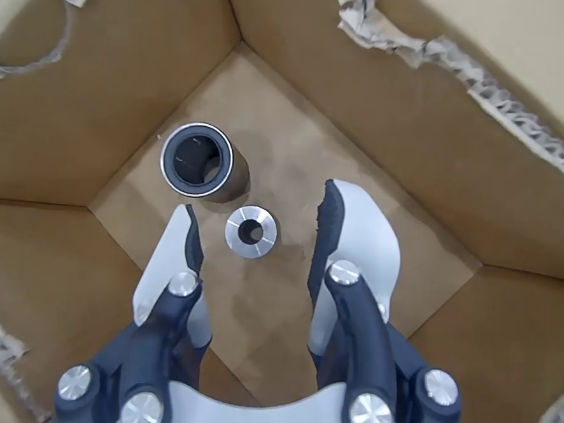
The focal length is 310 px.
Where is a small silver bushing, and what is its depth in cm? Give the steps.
Location: (250, 232)
Endpoints: (231, 213), (271, 249)
Size in the image = √((271 − 231)² + (249 − 213)²) = 54 px
Real size ≈ 3.8 cm
Distance = focal length × real size ÷ size in the image = 310 × 3.8 ÷ 54 = 21.8 cm
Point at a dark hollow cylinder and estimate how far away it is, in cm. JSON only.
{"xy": [197, 166], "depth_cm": 23.1}
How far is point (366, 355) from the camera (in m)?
0.067
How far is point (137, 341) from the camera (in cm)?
7.4
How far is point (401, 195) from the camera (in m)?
0.251
